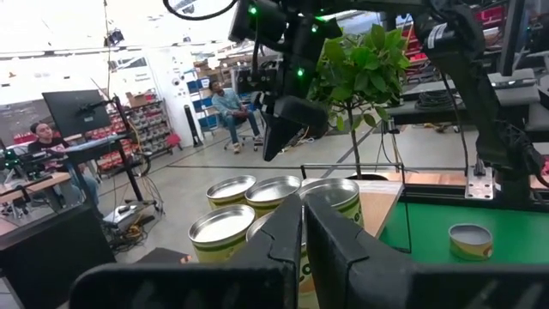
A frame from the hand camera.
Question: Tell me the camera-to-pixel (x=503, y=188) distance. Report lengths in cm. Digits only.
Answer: 56.7

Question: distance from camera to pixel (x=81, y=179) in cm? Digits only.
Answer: 265.9

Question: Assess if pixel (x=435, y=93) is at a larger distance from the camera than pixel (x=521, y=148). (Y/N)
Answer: Y

